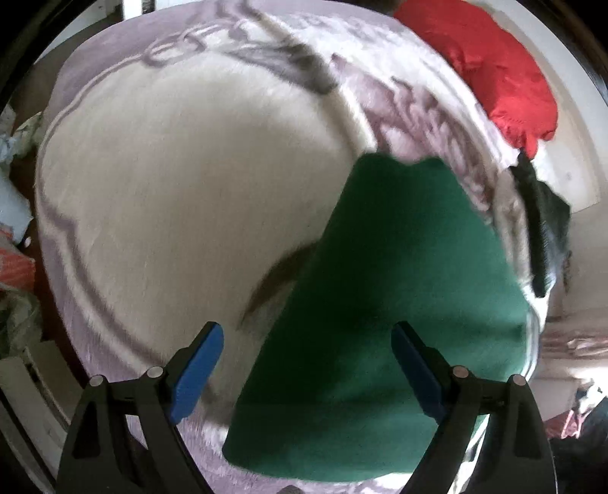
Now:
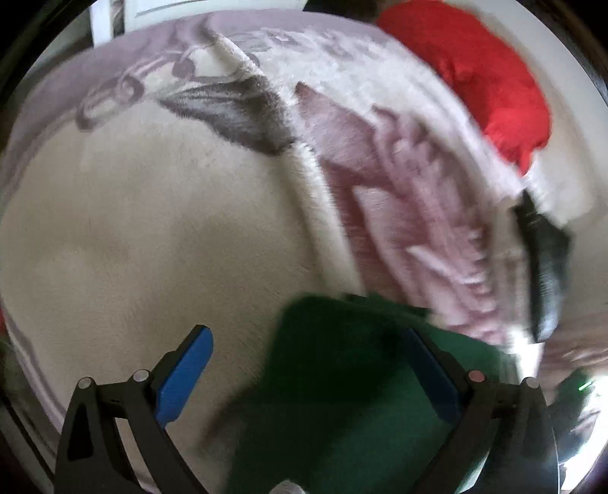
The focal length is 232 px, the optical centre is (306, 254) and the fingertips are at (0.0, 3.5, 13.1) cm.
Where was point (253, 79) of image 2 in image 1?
[301, 45]
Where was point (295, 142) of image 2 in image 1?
[338, 86]
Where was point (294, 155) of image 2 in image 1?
[338, 94]
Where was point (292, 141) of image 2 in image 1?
[336, 86]
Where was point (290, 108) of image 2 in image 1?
[331, 67]
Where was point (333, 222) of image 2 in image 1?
[370, 136]
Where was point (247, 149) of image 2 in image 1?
[301, 88]
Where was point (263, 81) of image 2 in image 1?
[310, 47]
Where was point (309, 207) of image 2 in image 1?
[351, 125]
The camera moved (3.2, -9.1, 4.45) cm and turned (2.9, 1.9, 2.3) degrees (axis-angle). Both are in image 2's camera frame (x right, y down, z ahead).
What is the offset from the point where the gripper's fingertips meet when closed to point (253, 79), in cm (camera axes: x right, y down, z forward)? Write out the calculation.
In image 1: (301, 45)
Lens distortion: too large to triangulate
Estimated depth: about 20.5 cm
Right of the camera: about -6.0 cm
Down from the camera: about -20.0 cm
Offset = (right, down, depth) - fingertips = (-6.0, -20.0, 20.5) - (0.0, 3.5, 13.1) = (-6.0, -23.5, 7.4) cm
Between the fingers? no
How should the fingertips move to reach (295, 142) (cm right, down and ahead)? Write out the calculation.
In image 1: (338, 86)
Lens distortion: too large to triangulate
Estimated depth: about 18.5 cm
Right of the camera: about -1.0 cm
Down from the camera: about -9.7 cm
Offset = (right, down, depth) - fingertips = (-1.0, -9.7, 18.5) - (0.0, 3.5, 13.1) = (-1.0, -13.2, 5.4) cm
Between the fingers? no
